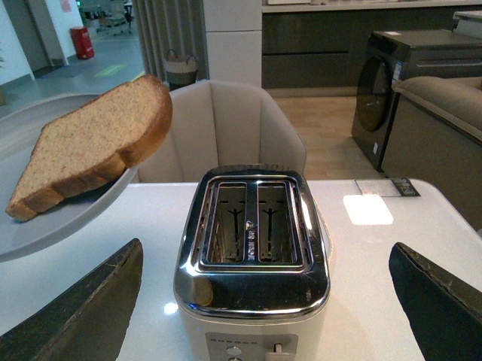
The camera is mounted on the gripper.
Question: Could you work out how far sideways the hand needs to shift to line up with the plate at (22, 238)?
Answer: 171 mm to the left.

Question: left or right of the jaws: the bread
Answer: Left.

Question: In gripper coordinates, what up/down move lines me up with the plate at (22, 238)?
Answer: 77 mm down.

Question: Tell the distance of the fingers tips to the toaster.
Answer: 191 mm.

